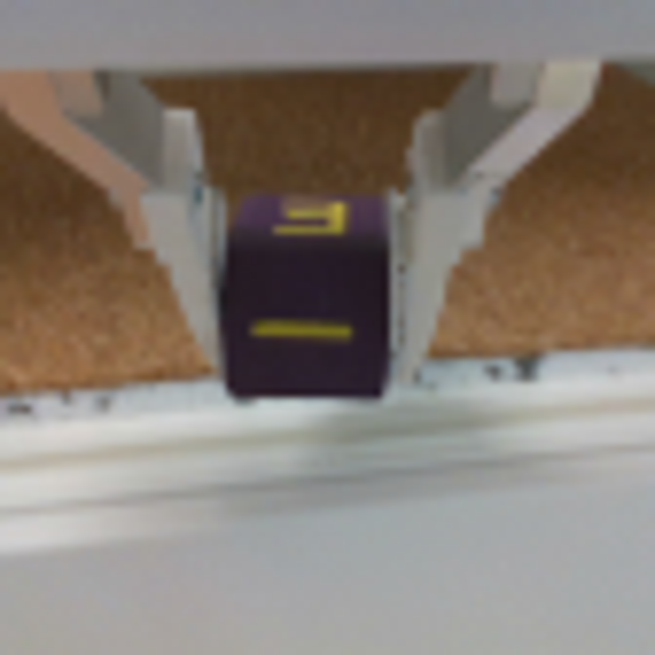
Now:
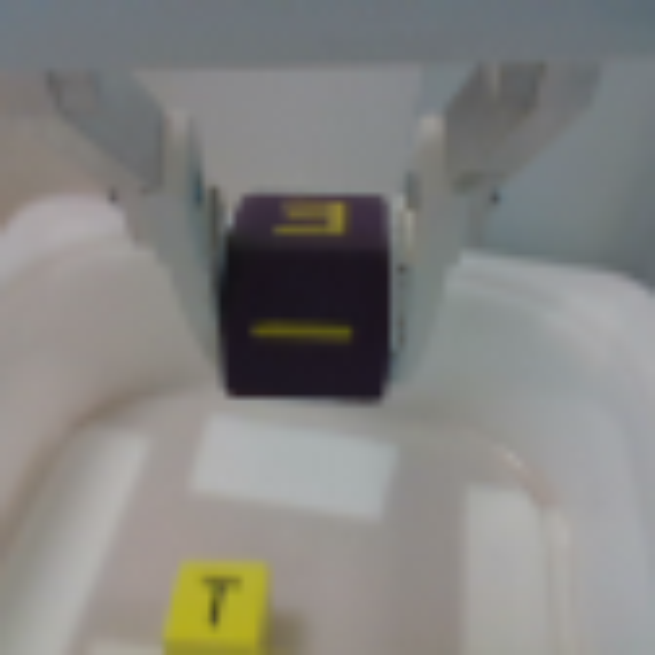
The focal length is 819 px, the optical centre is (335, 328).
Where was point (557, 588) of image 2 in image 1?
out of view
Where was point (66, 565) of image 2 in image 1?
out of view
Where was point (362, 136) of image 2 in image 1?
out of view
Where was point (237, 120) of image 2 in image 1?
out of view
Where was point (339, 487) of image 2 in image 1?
out of view
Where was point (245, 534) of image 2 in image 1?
out of view
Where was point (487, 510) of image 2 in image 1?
out of view
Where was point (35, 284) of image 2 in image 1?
out of view
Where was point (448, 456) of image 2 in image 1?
out of view
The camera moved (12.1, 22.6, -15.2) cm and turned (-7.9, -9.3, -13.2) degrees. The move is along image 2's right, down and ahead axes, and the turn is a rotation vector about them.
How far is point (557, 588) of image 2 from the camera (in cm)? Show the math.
Match in image 1: out of view, so can't triangulate
Estimated depth ≈ 36.1 cm
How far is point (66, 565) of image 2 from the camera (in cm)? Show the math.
Match in image 1: out of view, so can't triangulate
Estimated depth ≈ 35.4 cm
